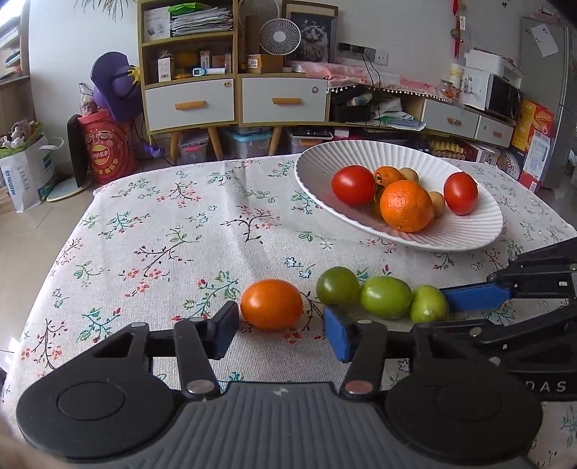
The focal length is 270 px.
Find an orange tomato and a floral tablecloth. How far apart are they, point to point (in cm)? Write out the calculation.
Orange tomato: pixel (271, 304), depth ≈ 14.5 cm
Floral tablecloth: pixel (173, 231), depth ≈ 23.0 cm
Gap in the image plane ≈ 10.3 cm
Depth gap = 23.0 − 14.5 = 8.5 cm
Distance = √(gap in the image plane² + depth gap²) = √(10.3² + 8.5²) = 13.4 cm
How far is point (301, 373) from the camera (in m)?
0.134
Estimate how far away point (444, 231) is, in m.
0.203
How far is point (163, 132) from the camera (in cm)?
96.5
